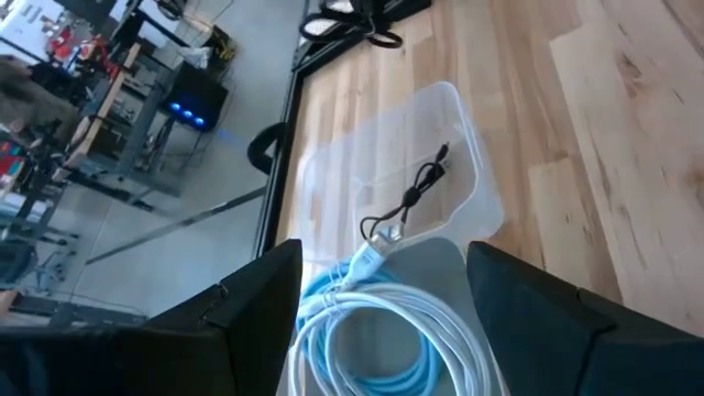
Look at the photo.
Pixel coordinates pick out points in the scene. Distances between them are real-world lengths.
Input: Any idea how far the point at (283, 175) is from the point at (179, 209)?
Output: 9.9 ft
Input: Looking at this photo, what's the depth of the point at (252, 222)?
Output: 7.6 ft
Input: Straight-line distance, the point at (200, 301) to the point at (153, 106)?
Output: 12.5 ft
